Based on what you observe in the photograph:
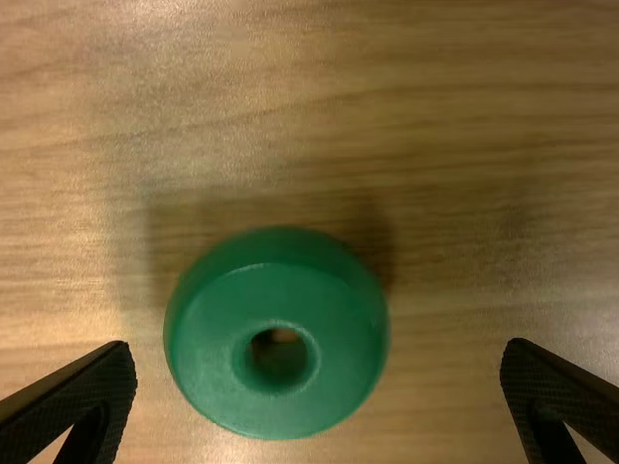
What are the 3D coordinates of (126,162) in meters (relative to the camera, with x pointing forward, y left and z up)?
(0.096, 0.045, 0.017)

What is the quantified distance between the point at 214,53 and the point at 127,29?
0.064ft

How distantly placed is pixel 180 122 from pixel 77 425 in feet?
0.216

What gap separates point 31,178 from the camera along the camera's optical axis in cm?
9.6

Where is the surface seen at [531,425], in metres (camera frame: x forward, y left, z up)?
(0.070, -0.041, -0.036)

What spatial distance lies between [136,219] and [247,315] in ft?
0.130

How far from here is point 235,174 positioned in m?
0.098

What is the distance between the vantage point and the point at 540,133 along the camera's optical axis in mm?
97

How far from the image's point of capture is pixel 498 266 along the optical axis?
108 millimetres

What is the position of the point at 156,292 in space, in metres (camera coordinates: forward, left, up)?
(0.107, 0.042, -0.017)

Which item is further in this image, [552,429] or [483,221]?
[483,221]

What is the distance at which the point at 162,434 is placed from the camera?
12.3cm

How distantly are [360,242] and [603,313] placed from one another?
78mm

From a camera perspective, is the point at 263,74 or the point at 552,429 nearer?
the point at 552,429

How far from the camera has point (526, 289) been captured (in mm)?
111

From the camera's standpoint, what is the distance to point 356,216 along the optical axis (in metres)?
0.102

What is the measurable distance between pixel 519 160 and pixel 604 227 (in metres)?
0.033

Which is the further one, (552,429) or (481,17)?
(481,17)

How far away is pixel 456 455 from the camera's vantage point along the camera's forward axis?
0.130m

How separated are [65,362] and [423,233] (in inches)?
4.31

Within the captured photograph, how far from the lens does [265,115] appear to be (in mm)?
93
